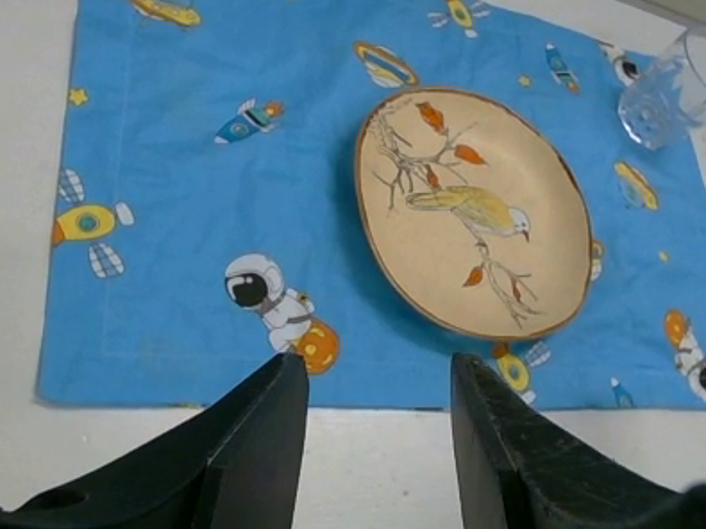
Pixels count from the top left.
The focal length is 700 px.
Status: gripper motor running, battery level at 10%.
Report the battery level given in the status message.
The battery level is 10%.

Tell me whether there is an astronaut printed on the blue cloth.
Yes, the blue cloth has an astronaut printed on it.

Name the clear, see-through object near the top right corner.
A drinking glass

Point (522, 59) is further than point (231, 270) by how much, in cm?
roughly 18.6 centimeters

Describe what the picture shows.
A robot gripper is over a white surface with a blue space-themed placemat, an oval plate decorated with a bird on a branch, and a clear glass at the upper right.

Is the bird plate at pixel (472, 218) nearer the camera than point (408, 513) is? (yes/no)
no

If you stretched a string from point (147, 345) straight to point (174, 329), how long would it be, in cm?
roughly 1.7 centimeters

